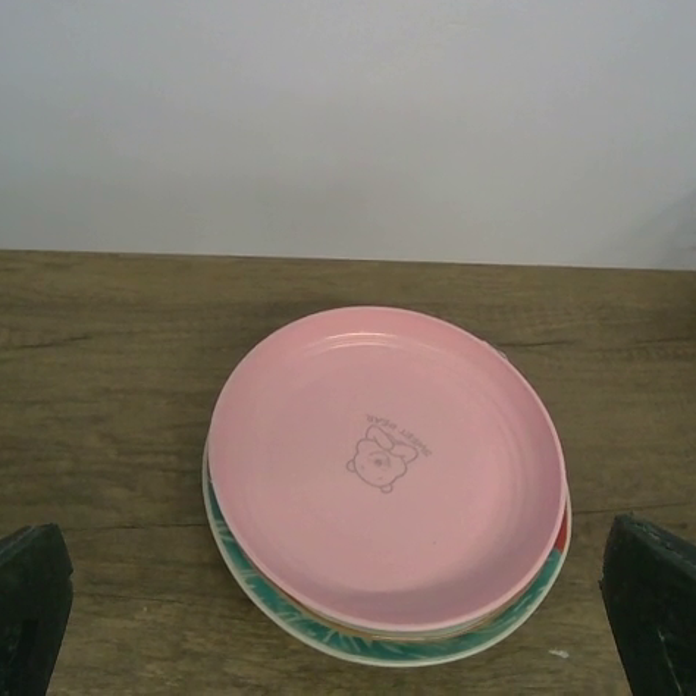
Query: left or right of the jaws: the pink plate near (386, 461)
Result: right
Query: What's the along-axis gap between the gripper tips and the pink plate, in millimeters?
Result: 208
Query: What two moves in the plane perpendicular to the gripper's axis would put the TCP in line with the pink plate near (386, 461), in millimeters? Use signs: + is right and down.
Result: 32, 131
